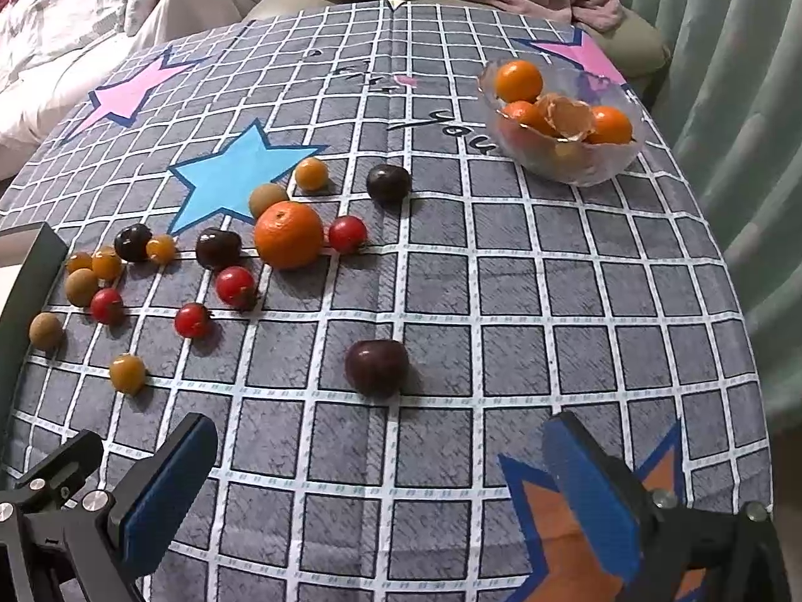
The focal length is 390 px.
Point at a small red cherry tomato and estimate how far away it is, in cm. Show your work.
Pixel: (347, 232)
Opposite edges: (328, 234), (367, 234)
Size in pixels = 367 - 328 = 39 px
Actual size ≈ 2.1 cm
Distance from the camera = focal length · actual size / size in pixels = 390 · 2.1 / 39 = 21.0 cm
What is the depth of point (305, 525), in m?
0.149
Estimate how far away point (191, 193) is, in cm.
26.1
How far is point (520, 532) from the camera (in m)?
0.142
